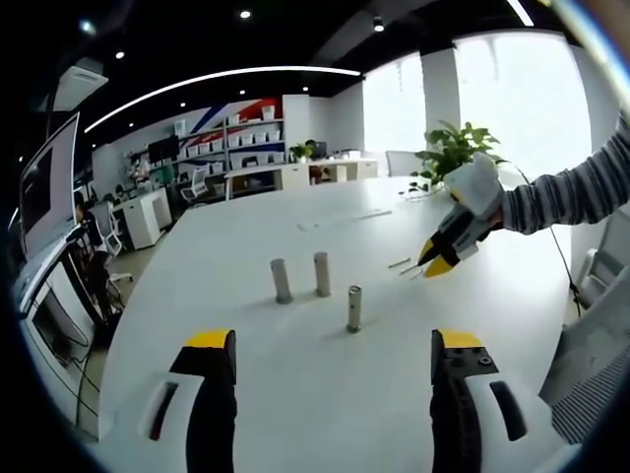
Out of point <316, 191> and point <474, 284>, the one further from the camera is point <316, 191>.
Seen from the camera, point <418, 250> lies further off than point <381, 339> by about 18.9 cm.
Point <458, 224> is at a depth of 27.5 cm.
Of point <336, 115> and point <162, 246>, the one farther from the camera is point <336, 115>.
